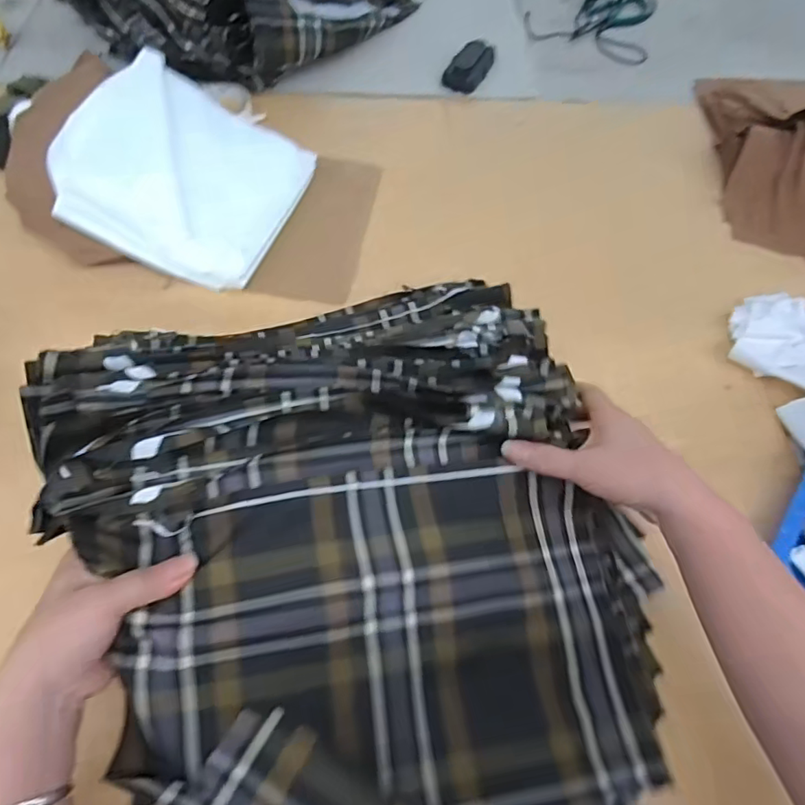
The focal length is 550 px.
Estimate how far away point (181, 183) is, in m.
0.538
